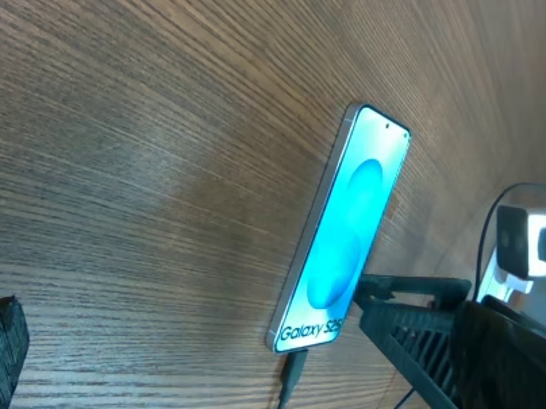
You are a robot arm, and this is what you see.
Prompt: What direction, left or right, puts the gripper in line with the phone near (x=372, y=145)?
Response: right

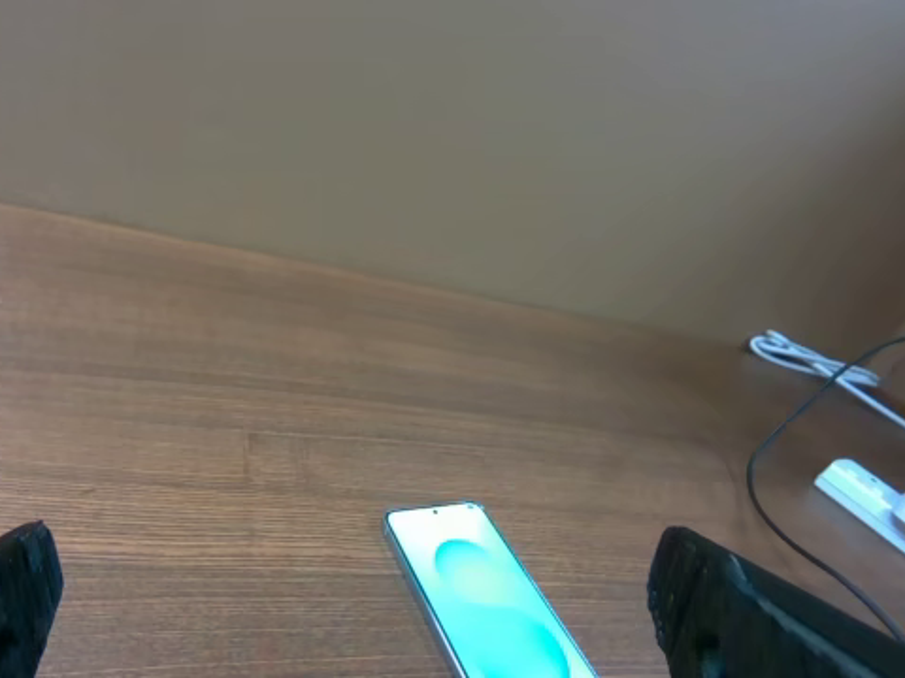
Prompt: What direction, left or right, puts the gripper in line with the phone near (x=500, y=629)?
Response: right

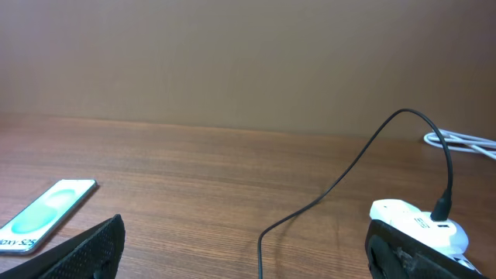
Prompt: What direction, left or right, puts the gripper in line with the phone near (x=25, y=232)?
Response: left

